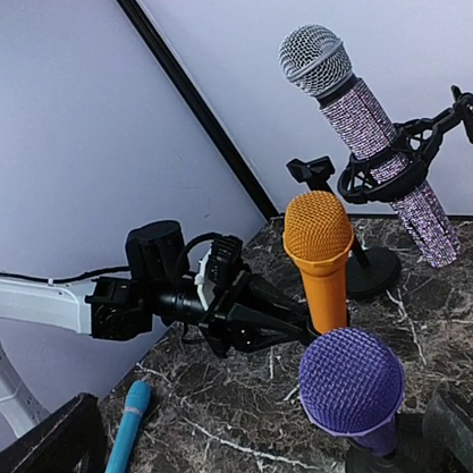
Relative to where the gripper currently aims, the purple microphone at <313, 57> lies 3.3 centimetres to the right and 8.3 centimetres up.
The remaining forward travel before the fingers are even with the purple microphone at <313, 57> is 21.4 centimetres.
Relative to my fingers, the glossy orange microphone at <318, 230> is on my right.
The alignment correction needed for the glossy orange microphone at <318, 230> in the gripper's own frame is 3.3 centimetres to the right and 2.4 centimetres down.
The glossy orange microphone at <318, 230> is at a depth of 24.8 centimetres.
